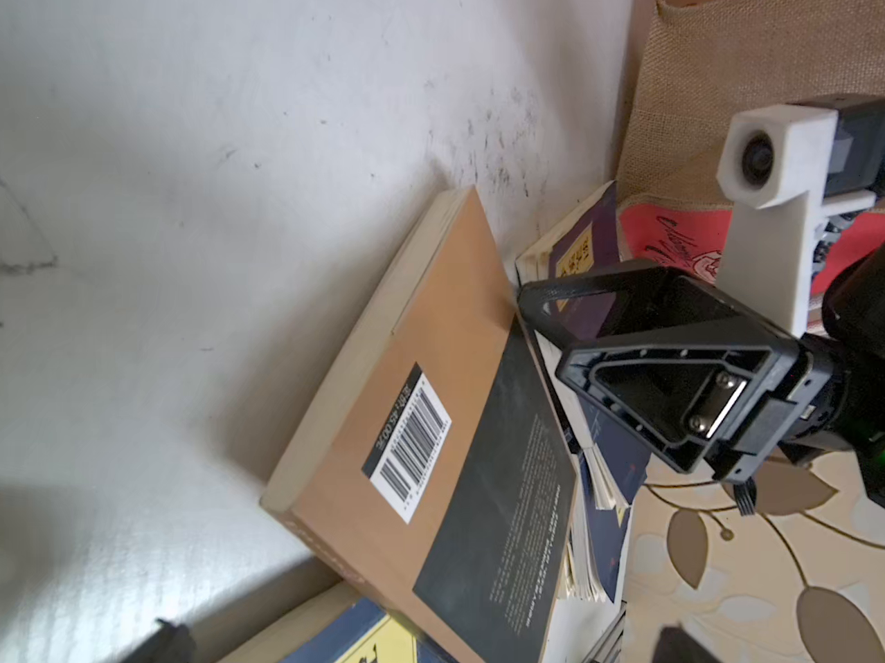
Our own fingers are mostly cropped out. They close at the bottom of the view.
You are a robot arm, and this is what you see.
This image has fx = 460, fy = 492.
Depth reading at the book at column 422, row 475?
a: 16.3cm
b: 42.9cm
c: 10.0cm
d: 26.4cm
a
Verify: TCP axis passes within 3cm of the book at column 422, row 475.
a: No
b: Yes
b
